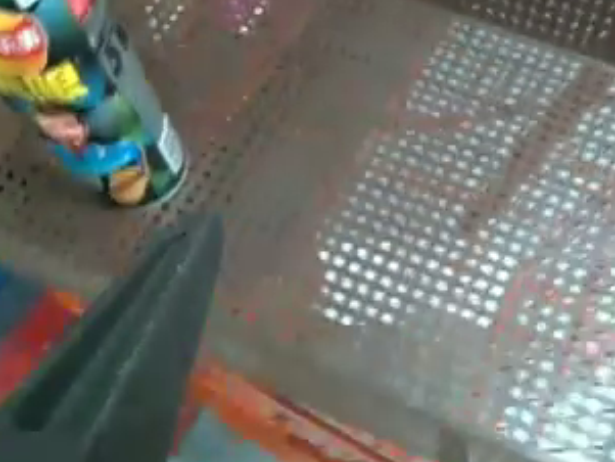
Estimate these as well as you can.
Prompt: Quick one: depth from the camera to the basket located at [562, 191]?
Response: 41.1cm.

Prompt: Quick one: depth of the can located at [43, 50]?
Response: 31.2cm.

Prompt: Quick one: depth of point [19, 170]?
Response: 45.8cm.

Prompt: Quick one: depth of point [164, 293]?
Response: 9.7cm.

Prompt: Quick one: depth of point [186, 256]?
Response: 10.6cm.

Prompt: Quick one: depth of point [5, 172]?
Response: 45.8cm.

